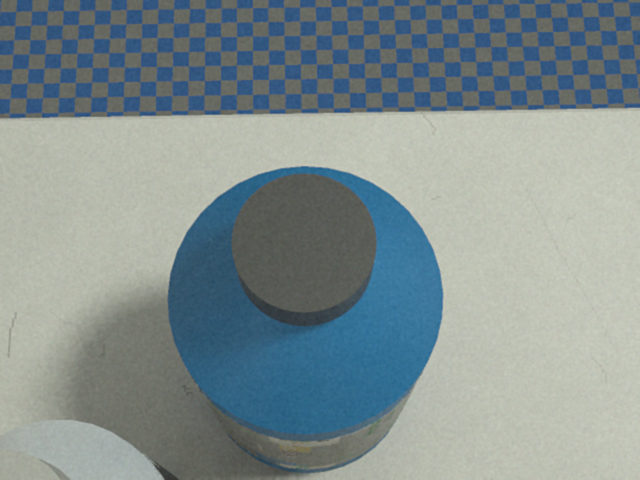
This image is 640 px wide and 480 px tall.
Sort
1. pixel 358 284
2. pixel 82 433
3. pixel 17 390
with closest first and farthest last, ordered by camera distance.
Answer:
pixel 358 284
pixel 82 433
pixel 17 390

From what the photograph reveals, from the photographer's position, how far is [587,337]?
0.375 metres

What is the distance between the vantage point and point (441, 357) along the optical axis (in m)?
0.372

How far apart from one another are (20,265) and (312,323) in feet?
0.587

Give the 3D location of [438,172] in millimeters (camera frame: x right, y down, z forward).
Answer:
(42, -24, 392)

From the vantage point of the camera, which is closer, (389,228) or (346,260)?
(346,260)

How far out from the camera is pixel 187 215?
1.268 feet

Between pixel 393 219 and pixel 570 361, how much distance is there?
133 millimetres

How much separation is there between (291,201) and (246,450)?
14.4 centimetres

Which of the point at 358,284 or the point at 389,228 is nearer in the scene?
the point at 358,284

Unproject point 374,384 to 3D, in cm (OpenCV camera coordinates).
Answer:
(1.3, 3.4, 25.7)

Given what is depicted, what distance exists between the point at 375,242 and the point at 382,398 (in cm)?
5.0

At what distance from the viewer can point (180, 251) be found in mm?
273

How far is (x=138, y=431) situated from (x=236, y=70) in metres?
0.983

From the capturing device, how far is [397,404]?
27.8 cm

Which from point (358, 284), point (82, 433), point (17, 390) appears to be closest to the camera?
point (358, 284)

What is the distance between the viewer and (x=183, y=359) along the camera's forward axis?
0.266m

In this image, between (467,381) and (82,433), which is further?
(467,381)

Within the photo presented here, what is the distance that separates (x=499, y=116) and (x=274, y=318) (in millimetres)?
189

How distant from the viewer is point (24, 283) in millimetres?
379

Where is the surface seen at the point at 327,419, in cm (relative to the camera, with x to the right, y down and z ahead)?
(0.2, 4.2, 25.9)

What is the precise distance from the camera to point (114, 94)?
130.1cm

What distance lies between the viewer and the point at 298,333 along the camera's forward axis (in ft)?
0.793
